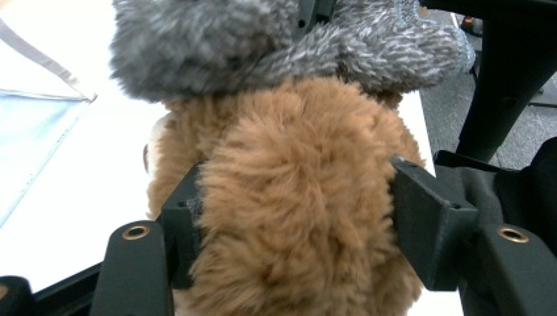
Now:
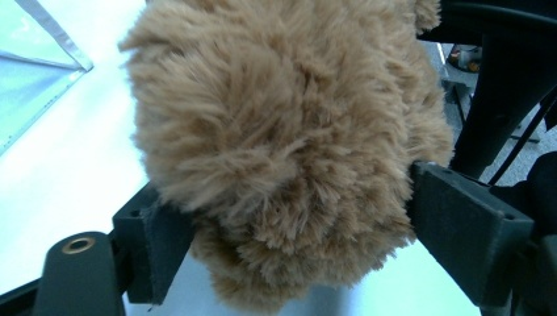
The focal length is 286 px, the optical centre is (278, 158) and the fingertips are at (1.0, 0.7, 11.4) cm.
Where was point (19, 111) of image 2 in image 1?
[37, 146]
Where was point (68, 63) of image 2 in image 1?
[74, 96]
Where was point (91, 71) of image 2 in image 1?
[95, 101]
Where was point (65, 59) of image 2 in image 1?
[70, 93]
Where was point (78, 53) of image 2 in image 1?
[81, 86]
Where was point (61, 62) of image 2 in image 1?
[67, 96]
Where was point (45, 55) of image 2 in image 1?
[53, 92]
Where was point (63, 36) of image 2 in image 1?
[66, 73]
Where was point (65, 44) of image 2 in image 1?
[68, 79]
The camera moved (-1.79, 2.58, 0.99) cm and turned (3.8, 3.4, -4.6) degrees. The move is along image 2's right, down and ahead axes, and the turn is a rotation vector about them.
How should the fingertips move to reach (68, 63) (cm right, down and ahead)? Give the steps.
Same point in image 1: (74, 96)
Lens distortion: small
Without the rotation = (74, 96) rotated by (-3.8, -3.4, 4.6) degrees = (56, 96)
Shift in y = 96 - 63 = 33 px
Pixels from centre = 96 - 158 = -62 px
Depth = (focal length × move down - pixels from centre × move ahead) / shift = (286 × 2.58 - (-62) × 0.99) / 33 = (737.88 - (-61.38)) / 33 = 799.26 / 33 = 24.2 cm
Right of the camera ≈ -18.0 cm
Down from the camera ≈ -8.1 cm
Offset = (right, down, depth) - fingertips = (-18.0, -8.1, 24.2) - (1.0, 0.7, 11.4) = (-19.0, -8.8, 12.8) cm
If I closed now, would that point be between the fingertips? no
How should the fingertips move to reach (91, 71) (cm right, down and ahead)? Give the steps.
Same point in image 1: (95, 101)
Lens distortion: small
Without the rotation = (95, 101) rotated by (-3.8, -3.4, 4.6) degrees = (77, 103)
Shift in y = 103 - 71 = 32 px
Pixels from centre = 103 - 158 = -55 px
Depth = (focal length × move down - pixels from centre × move ahead) / shift = (286 × 2.58 - (-55) × 0.99) / 32 = (737.88 - (-54.45)) / 32 = 792.33 / 32 = 24.8 cm
Right of the camera ≈ -16.4 cm
Down from the camera ≈ -7.6 cm
Offset = (right, down, depth) - fingertips = (-16.4, -7.6, 24.8) - (1.0, 0.7, 11.4) = (-17.4, -8.3, 13.4) cm
If I closed now, would that point be between the fingertips? no
